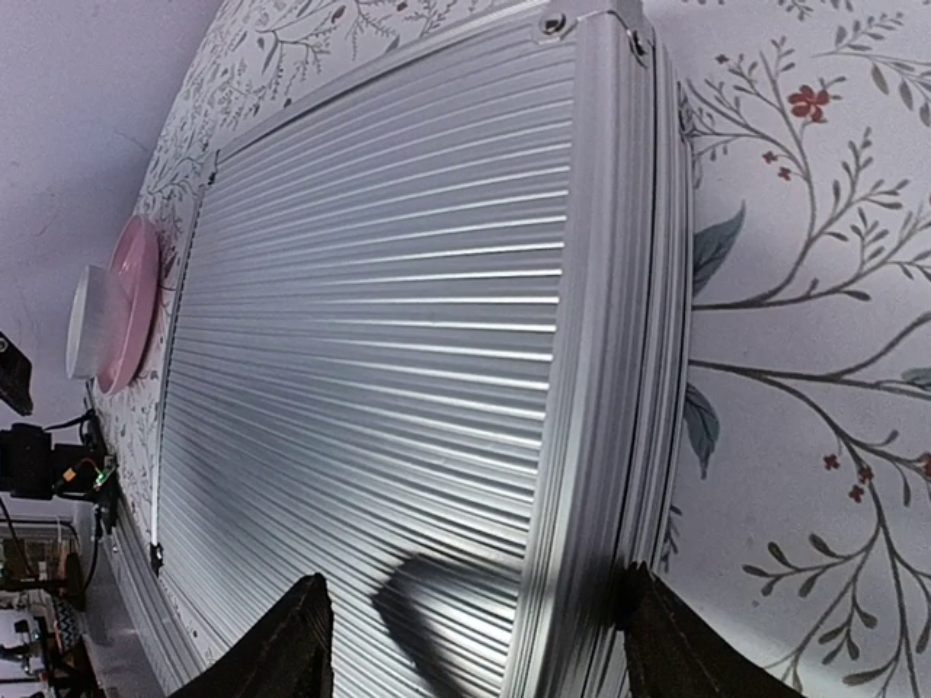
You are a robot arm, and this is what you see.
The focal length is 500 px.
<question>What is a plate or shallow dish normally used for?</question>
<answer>It is normally used for holding or serving food.</answer>
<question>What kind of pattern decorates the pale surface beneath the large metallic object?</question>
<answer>It has a botanical pattern of branching stems, leaves and small red flowers.</answer>
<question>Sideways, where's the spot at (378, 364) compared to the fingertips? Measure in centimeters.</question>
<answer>Left 2.3 cm</answer>
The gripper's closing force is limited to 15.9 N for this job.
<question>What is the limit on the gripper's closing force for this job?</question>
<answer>The closing force is limited to 15.9 N.</answer>
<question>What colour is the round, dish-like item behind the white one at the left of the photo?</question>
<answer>Pink</answer>
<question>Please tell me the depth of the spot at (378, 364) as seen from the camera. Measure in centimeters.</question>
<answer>About 11.9 cm</answer>
